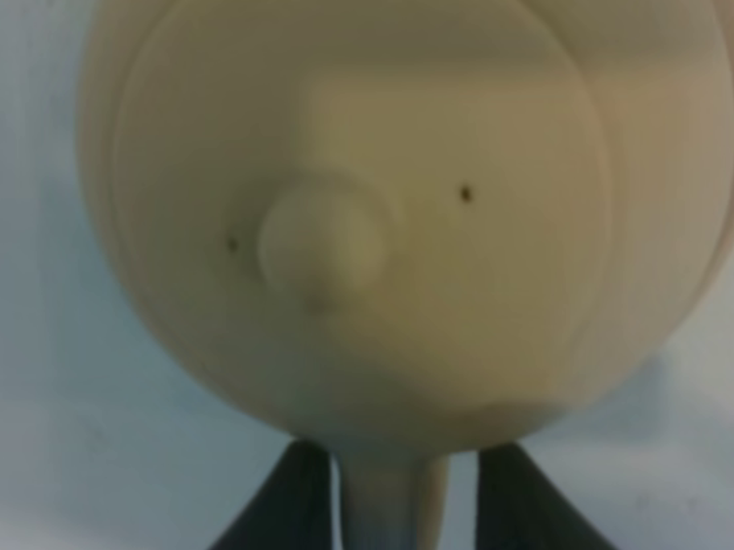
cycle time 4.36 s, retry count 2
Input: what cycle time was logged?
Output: The logged cycle time was 4.36 s.
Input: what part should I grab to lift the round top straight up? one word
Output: Knob
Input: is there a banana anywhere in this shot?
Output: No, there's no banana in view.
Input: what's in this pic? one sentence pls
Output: A blurry close-up from above of a round beige object with a raised knob and two small dark spots, over a pale surface, with two dark gripper fingers at the bottom edge.
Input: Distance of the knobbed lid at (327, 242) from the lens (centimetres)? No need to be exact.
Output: 9 cm.
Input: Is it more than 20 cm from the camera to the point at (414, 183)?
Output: No.
